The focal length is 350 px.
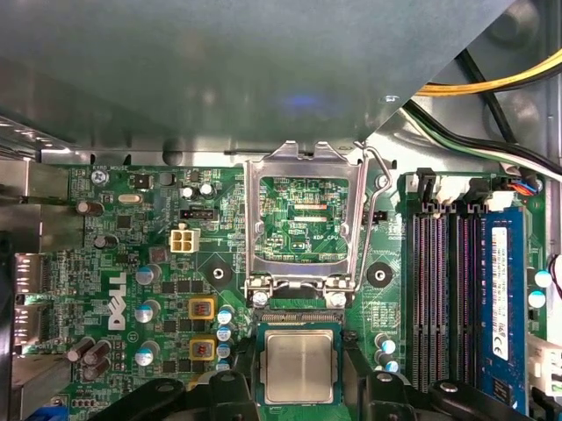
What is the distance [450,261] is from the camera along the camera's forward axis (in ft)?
0.53

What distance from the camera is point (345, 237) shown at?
149 millimetres

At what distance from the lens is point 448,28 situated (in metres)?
0.06

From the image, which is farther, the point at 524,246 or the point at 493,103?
the point at 493,103

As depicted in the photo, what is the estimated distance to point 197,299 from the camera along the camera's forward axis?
0.15 meters

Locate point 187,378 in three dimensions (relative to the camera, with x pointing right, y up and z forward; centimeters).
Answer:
(-4.3, -7.5, 15.9)

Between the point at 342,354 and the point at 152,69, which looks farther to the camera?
the point at 342,354

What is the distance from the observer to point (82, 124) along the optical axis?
0.414ft

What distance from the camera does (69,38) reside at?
0.07 metres

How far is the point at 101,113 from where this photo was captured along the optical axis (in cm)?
11.4

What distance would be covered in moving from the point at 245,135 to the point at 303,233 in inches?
2.10

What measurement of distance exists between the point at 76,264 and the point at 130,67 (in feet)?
0.38

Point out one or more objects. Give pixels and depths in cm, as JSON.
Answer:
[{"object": "green circuit board", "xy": [115, 228], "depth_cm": 16.2}]

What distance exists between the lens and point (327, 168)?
5.37 inches

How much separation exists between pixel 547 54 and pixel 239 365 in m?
0.21

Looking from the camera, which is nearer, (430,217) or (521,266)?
(521,266)

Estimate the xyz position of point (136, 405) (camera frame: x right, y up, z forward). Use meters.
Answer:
(-0.039, -0.052, 0.093)
